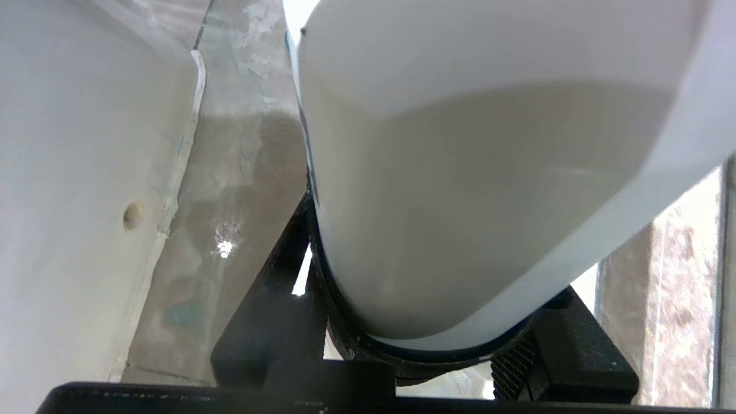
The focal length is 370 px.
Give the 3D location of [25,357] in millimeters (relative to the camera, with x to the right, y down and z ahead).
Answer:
(-163, 73, 174)

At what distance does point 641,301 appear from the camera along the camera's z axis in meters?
0.222

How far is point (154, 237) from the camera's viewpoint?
0.837 ft

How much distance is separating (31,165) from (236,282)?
13.4 centimetres

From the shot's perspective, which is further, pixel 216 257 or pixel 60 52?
pixel 216 257

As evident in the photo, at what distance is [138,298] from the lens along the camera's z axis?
0.817ft

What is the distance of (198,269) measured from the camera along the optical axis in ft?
0.859

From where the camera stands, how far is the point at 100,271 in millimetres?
211

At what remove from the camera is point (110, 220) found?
0.214 m

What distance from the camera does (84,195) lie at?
0.193 m

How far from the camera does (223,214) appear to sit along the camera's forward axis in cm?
26.9

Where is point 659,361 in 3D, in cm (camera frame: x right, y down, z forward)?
(17.1, 9.2, 21.1)

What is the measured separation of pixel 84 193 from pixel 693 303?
35.2cm

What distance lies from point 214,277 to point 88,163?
0.107 m

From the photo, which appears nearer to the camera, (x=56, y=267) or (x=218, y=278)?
(x=56, y=267)

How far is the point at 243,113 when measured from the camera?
283mm

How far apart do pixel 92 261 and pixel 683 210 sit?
0.355 metres

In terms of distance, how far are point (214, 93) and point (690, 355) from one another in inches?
14.27

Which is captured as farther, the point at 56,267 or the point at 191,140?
the point at 191,140

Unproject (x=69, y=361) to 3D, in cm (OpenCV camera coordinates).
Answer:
(-16.4, 8.6, 20.0)

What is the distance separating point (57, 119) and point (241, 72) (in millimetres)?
141
